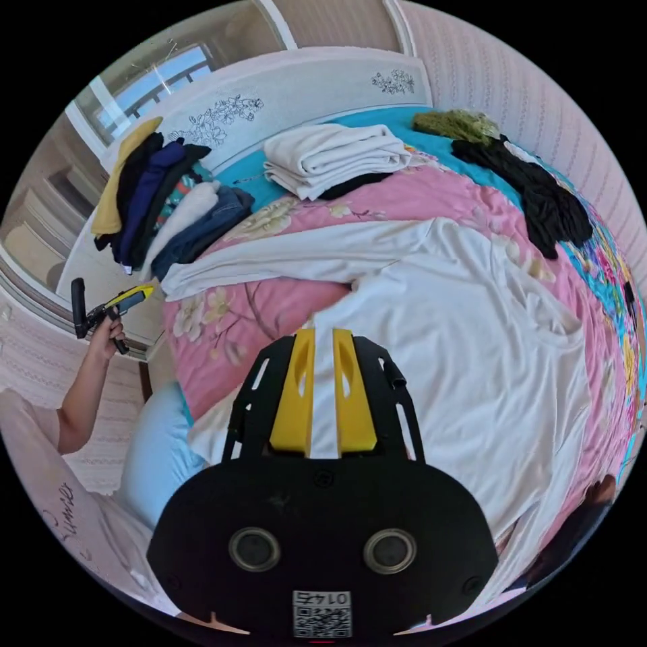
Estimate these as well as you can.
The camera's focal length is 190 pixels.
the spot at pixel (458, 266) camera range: 0.265m.
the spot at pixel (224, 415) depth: 0.283m.
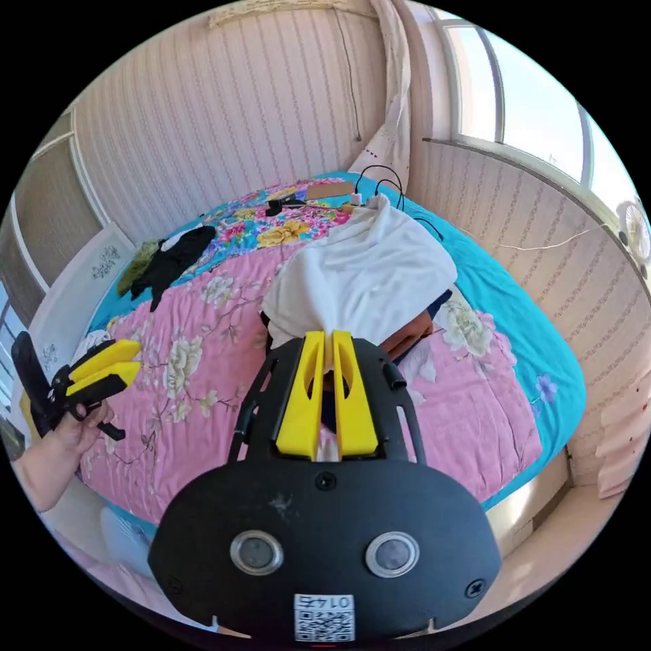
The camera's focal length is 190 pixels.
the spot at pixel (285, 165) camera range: 1.364m.
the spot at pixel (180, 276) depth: 0.806m.
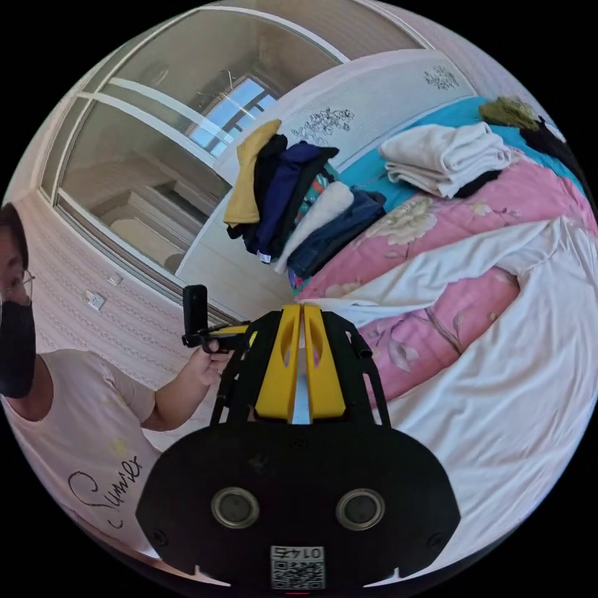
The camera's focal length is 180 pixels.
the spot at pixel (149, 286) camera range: 1.248m.
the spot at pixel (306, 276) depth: 0.568m.
